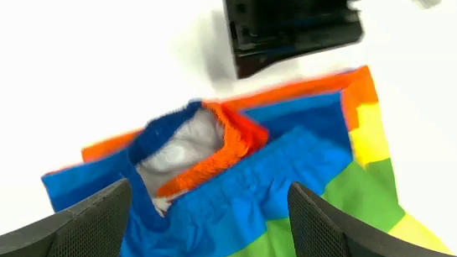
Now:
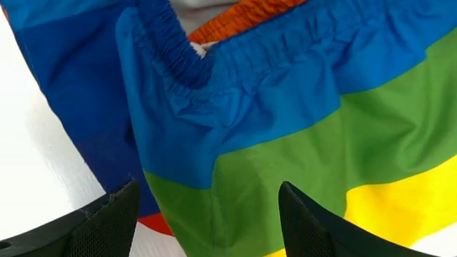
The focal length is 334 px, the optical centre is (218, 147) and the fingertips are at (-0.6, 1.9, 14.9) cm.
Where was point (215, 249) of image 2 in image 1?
out of view
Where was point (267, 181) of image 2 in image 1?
out of view
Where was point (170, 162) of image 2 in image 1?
out of view
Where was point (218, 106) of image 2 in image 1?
[179, 239]
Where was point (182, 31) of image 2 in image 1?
[150, 199]
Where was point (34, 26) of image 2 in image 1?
[63, 193]
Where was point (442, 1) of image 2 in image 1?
[331, 152]
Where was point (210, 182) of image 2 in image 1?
out of view
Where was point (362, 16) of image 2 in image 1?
[275, 169]
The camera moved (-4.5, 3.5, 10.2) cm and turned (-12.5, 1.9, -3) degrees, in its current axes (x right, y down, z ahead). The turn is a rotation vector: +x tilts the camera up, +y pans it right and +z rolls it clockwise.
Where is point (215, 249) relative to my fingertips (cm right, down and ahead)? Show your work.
Same point in image 1: out of view, so can't triangulate
Depth ≈ 18.6 cm
Right of the camera = (x − centre x) × depth / focal length = (215 − 218) × 18.6 / 334 = -0.2 cm
Down from the camera = (y − centre y) × depth / focal length = (249 − 147) × 18.6 / 334 = 5.7 cm
Offset = (right, down, depth) − fingertips = (-0.2, 5.7, 18.6) − (-0.6, 1.9, 14.9) = (0.4, 3.8, 3.7) cm
Between the fingers? no
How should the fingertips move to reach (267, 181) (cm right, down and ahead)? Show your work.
Same point in image 1: out of view, so can't triangulate
Depth ≈ 18.4 cm
Right of the camera = (x − centre x) × depth / focal length = (267 − 218) × 18.4 / 334 = 2.7 cm
Down from the camera = (y − centre y) × depth / focal length = (181 − 147) × 18.4 / 334 = 1.9 cm
Offset = (right, down, depth) − fingertips = (2.7, 1.9, 18.4) − (-0.6, 1.9, 14.9) = (3.3, 0.0, 3.5) cm
Between the fingers? no
